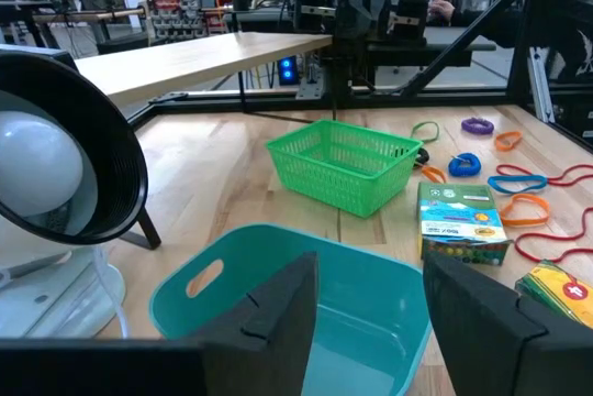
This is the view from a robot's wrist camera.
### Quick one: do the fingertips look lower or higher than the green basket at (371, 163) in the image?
lower

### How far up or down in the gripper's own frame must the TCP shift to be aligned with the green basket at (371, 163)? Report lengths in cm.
5.2 centimetres down

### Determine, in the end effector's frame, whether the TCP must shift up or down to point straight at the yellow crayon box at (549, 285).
down

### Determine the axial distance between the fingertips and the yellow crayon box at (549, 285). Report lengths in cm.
12.3 centimetres

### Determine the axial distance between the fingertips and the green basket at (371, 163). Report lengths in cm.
33.9 centimetres

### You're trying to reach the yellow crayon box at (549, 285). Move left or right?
right

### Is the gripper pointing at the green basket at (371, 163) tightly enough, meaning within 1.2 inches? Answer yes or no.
no

